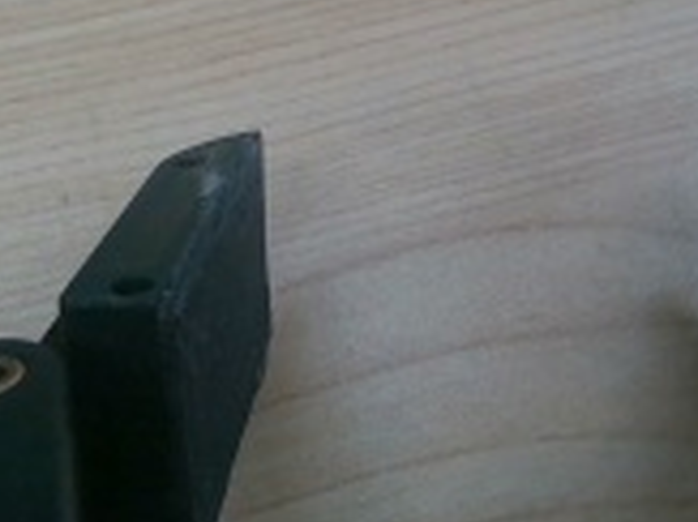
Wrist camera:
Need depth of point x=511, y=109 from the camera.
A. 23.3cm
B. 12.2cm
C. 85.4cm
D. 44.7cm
B.
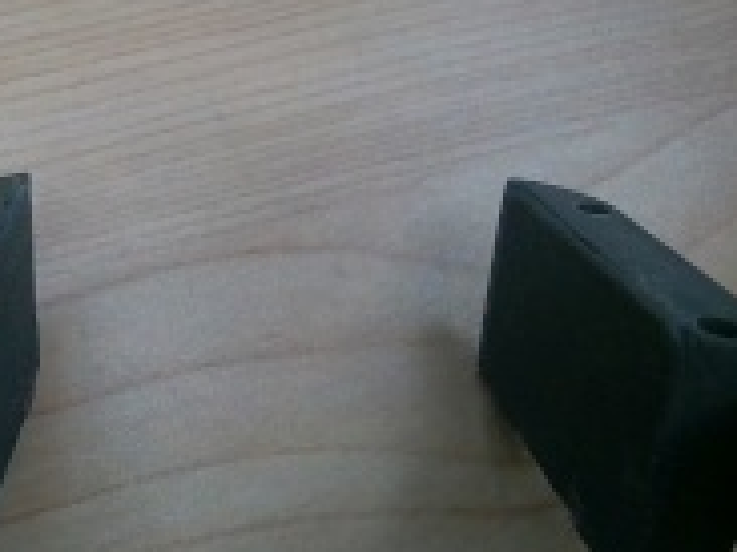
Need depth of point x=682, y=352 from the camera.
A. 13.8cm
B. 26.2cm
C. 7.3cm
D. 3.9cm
C.
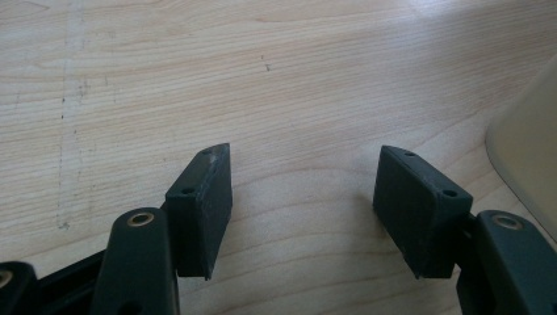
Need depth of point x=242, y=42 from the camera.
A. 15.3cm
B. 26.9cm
A.
